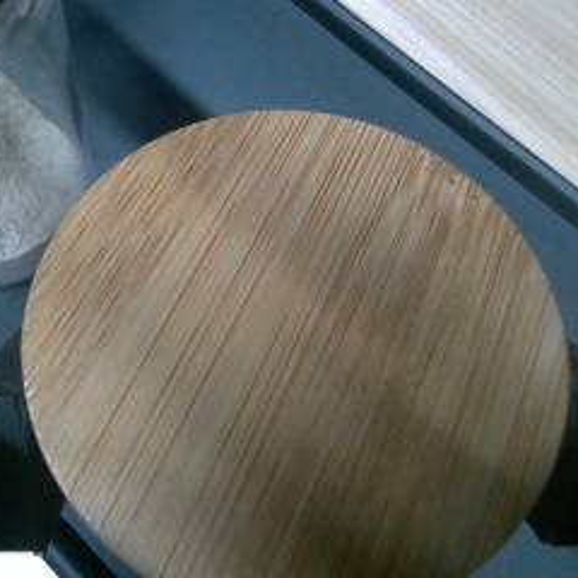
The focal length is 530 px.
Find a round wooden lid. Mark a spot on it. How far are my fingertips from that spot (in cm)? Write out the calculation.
Where the fingertips would meet: pixel (264, 319), depth ≈ 11.2 cm
Round wooden lid: pixel (297, 352), depth ≈ 6.0 cm
Forward = object depth - fingertip depth = 6.0 - 11.2 = -5.2 cm
Right of the fingertips ≈ 0.0 cm
Down from the fingertips ≈ 0.1 cm
Distance = √(forward² + right² + down²) = √((-5.2)² + 0.0² + 0.1²) = 5.2 cm
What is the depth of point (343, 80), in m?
0.20
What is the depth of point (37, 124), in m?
0.11
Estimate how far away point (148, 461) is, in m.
0.06
